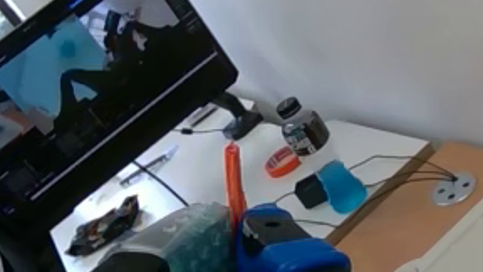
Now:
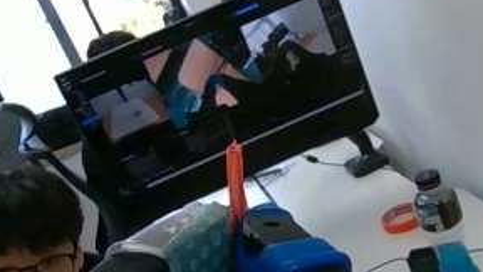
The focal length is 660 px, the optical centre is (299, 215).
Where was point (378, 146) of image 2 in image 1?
[250, 107]
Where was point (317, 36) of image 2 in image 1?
[156, 10]
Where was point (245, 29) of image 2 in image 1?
[84, 20]
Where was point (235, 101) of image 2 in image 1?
[95, 93]
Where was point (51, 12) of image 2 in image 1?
out of view
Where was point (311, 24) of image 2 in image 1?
[147, 0]
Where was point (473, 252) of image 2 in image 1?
[353, 168]
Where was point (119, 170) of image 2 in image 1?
out of view
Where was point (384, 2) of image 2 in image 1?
out of view
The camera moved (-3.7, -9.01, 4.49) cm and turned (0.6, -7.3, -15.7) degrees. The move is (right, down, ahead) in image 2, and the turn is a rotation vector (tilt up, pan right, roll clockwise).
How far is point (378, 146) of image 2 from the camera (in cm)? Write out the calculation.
Same point in image 1: (250, 107)
Lens distortion: small
Without the rotation = (250, 107) rotated by (-0.6, 7.3, 15.7) degrees = (363, 116)
Parallax in y = 116 − 146 = -30 px
Pixels from centre = 116 − 215 = -99 px
Depth = (focal length × move down − pixels from centre × move ahead) ÷ parallax = (660 × (-9.01) − (-99) × 4.49) ÷ (-30) = (-5946.6 − (-444.51)) ÷ (-30) = -5502.09 ÷ (-30) = 183.4 cm
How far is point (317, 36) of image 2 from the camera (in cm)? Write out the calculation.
Same point in image 1: (156, 10)
Lens distortion: small
Without the rotation = (156, 10) rotated by (-0.6, 7.3, 15.7) degrees = (300, 1)
Parallax in y = 1 − 36 = -35 px
Pixels from centre = 1 − 215 = -214 px
Depth = (focal length × move down − pixels from centre × move ahead) ÷ parallax = (660 × (-9.01) − (-214) × 4.49) ÷ (-35) = (-5946.6 − (-960.86)) ÷ (-35) = -4985.74 ÷ (-35) = 142.4 cm
